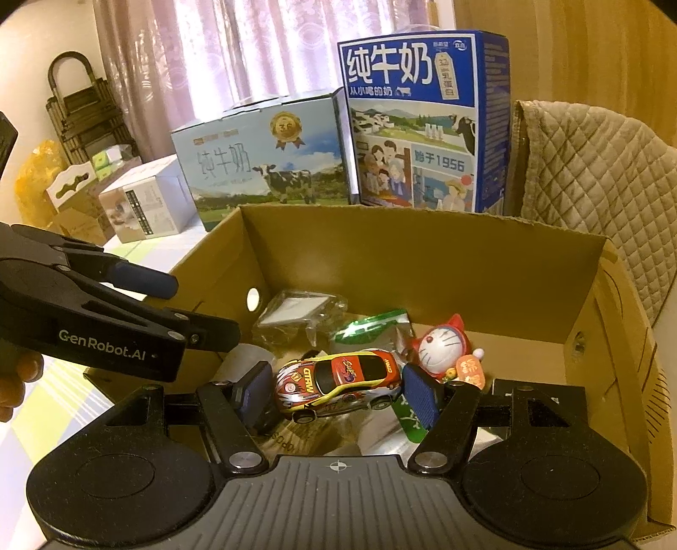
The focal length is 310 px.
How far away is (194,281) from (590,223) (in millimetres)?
546

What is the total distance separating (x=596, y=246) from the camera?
18.3 centimetres

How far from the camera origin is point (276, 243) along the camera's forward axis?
0.305 meters

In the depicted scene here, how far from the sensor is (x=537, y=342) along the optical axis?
267 mm

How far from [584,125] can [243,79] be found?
137.6 centimetres

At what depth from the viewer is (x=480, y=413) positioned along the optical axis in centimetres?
8.2

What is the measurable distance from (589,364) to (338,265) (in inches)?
9.46

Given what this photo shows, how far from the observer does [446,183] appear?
375 mm

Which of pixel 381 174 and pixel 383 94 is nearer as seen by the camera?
pixel 383 94

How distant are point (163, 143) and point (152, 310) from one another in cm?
186.3

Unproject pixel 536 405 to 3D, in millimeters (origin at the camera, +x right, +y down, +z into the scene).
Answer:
(57, 32, 74)

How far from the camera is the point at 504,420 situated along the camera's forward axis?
0.265 feet

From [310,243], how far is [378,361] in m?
0.177

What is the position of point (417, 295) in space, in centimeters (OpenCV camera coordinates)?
(7.4, 0.2, 28.8)

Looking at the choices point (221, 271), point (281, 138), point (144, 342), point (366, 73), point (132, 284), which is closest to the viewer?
point (144, 342)

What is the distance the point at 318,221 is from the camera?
271mm

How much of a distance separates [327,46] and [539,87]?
1.054 metres

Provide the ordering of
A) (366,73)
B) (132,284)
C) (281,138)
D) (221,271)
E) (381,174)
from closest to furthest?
(132,284) < (221,271) < (366,73) < (281,138) < (381,174)

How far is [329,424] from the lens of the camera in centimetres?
22.7

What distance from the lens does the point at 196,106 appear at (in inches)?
51.48

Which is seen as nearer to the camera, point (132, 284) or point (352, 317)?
point (132, 284)

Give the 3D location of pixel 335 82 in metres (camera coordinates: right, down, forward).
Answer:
(-0.011, -0.898, 1.142)
